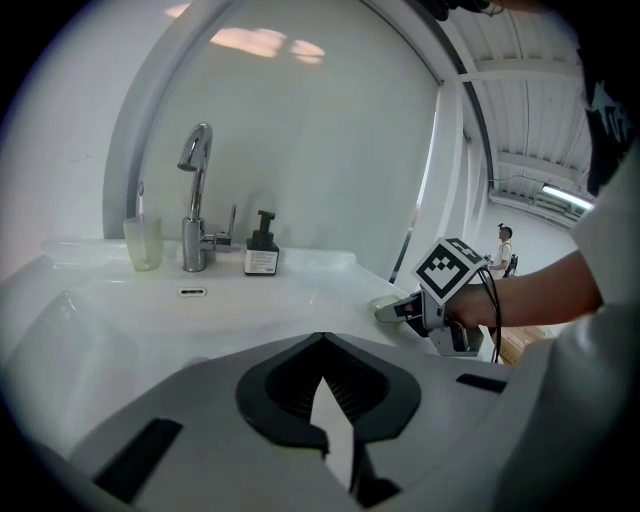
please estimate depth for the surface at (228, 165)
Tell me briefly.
The surface at (228, 165) appears at a camera distance of 394 mm.

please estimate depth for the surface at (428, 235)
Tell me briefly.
The surface at (428, 235) appears at a camera distance of 1052 mm.

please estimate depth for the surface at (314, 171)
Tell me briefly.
The surface at (314, 171) appears at a camera distance of 554 mm.

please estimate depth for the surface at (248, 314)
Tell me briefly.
The surface at (248, 314) appears at a camera distance of 308 mm.

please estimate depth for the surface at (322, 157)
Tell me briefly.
The surface at (322, 157) appears at a camera distance of 548 mm.

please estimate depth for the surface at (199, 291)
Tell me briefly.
The surface at (199, 291) appears at a camera distance of 243 mm.

